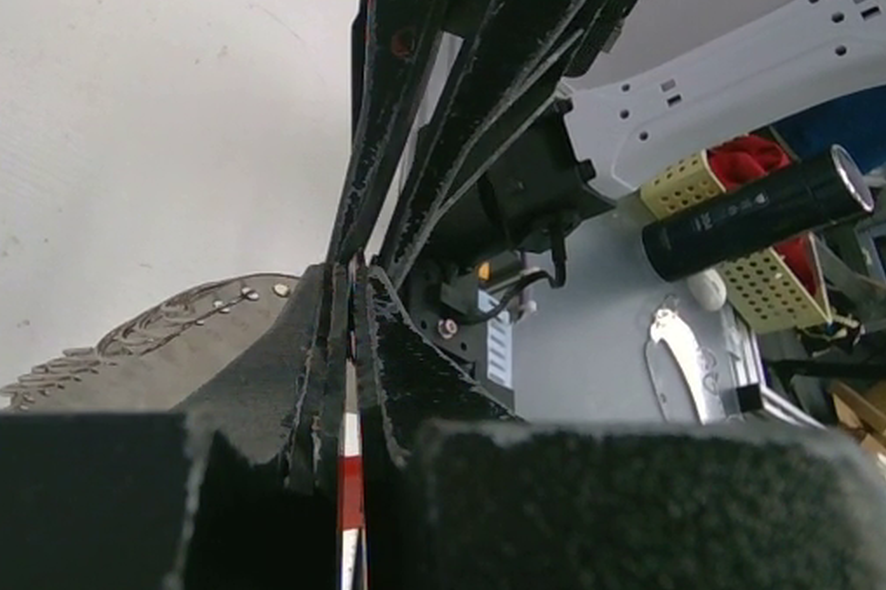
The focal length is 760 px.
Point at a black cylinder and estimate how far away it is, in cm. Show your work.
Position in the image: (813, 192)
Endpoints: (745, 185), (766, 246)
Apparent size = √((766 − 745)² + (246 − 185)²) = 65 px
True size ≈ 6.3 cm
Distance = focal length × true size / apparent size = 760 × 6.3 / 65 = 73.7 cm
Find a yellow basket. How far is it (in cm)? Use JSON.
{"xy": [771, 300], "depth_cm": 90.9}
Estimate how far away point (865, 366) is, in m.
3.070
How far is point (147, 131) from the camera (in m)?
0.451
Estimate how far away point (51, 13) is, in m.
0.441
